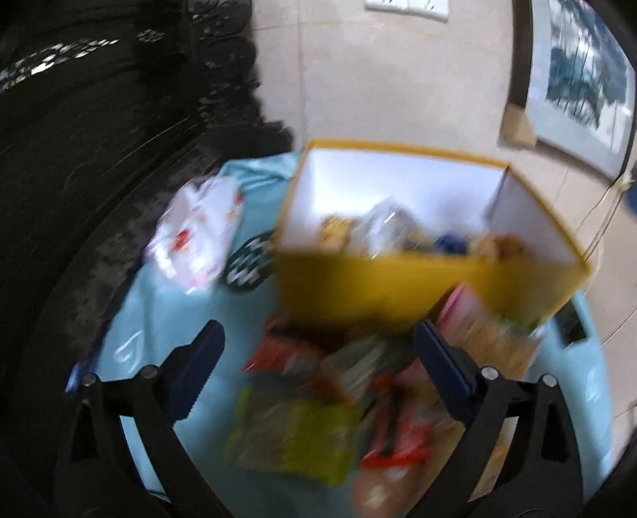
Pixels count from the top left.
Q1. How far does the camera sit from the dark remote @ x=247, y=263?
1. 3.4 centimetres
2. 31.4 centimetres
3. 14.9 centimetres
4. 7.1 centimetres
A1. 2

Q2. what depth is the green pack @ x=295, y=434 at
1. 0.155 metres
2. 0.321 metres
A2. 1

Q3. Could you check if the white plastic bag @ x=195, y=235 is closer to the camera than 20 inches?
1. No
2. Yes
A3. 2

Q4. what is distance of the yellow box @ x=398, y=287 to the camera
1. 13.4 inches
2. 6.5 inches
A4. 2

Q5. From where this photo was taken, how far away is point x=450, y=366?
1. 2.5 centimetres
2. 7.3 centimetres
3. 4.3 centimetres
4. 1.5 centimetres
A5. 2

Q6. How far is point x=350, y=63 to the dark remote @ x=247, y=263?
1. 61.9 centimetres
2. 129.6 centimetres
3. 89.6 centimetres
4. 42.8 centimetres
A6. 4

